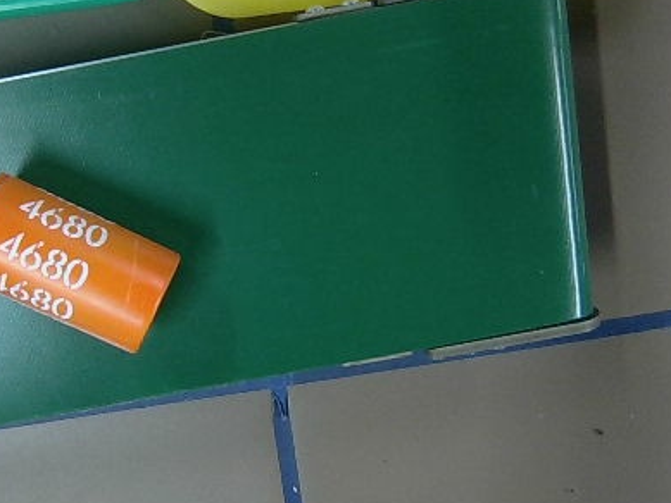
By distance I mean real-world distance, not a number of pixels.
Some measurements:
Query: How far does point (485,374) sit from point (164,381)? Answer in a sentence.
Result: It's about 7.3 in.
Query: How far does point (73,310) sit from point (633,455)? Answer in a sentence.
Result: It's about 13.0 in.
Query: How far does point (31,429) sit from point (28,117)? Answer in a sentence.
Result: It's about 7.4 in.
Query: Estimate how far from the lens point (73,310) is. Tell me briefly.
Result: Looks like 12.6 in.
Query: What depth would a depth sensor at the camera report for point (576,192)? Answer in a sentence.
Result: I'd say 14.2 in.
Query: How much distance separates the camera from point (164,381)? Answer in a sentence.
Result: Its depth is about 14.1 in.
